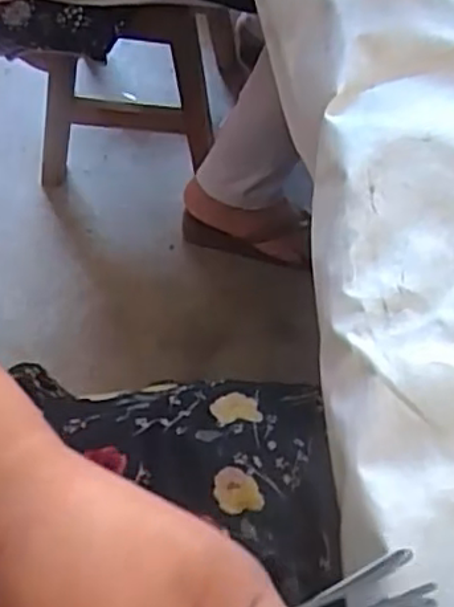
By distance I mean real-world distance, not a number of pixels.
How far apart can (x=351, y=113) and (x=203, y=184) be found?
20.45 inches

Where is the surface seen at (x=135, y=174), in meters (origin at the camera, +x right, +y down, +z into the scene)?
(-0.132, -0.190, 1.104)

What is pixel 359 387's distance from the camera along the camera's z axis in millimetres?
411

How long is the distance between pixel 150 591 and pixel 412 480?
8.08 inches

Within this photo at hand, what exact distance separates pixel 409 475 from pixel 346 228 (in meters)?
0.15

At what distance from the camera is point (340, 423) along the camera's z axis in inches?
16.07

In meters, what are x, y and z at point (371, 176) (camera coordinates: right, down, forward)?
(0.090, -0.080, 0.470)

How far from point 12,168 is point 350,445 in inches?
34.62

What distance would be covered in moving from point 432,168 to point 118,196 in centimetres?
73.5

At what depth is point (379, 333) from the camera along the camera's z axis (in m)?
0.42

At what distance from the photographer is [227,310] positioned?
3.492 ft

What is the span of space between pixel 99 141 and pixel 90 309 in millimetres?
236

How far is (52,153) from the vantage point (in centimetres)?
107.7

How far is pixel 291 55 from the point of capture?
1.791 ft

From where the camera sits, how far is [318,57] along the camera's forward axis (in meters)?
0.53

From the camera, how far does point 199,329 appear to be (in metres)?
1.07

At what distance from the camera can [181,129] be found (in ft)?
3.30

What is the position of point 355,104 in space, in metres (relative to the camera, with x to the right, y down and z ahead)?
(0.087, -0.136, 0.507)
